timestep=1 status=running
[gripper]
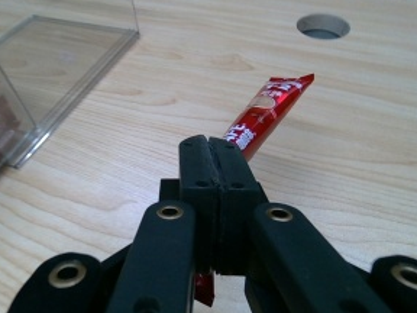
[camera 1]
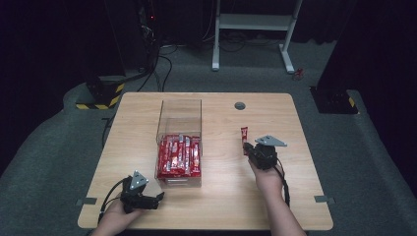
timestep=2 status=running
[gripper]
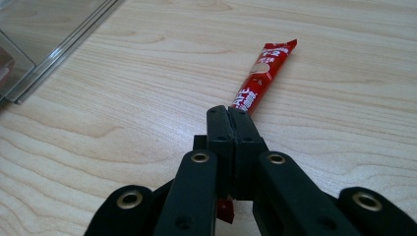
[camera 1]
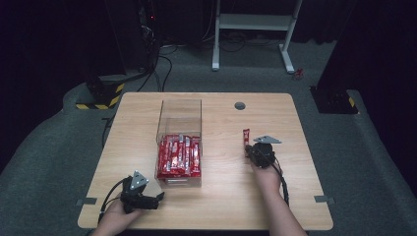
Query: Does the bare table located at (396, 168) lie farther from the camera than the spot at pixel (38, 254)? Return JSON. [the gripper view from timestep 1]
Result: {"estimate": true}
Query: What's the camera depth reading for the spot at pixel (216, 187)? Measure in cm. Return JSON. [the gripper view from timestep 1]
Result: {"estimate_cm": 8.2}
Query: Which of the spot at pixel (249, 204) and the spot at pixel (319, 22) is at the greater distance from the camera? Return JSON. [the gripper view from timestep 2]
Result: {"estimate": "spot at pixel (319, 22)"}
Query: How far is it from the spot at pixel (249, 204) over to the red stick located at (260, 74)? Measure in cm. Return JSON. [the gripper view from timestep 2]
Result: {"estimate_cm": 8.4}
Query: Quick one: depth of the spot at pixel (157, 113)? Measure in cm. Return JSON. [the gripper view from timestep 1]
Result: {"estimate_cm": 24.8}
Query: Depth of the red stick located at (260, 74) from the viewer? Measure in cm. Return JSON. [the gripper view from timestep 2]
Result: {"estimate_cm": 14.6}
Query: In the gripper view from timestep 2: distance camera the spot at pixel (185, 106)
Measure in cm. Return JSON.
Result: {"estimate_cm": 15.5}
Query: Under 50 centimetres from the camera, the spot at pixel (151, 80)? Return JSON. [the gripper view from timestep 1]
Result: {"estimate": true}
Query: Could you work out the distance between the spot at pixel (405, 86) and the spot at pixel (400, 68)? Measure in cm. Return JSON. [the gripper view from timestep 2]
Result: {"estimate_cm": 1.8}
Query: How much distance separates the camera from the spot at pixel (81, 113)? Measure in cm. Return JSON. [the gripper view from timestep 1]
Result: {"estimate_cm": 25.0}
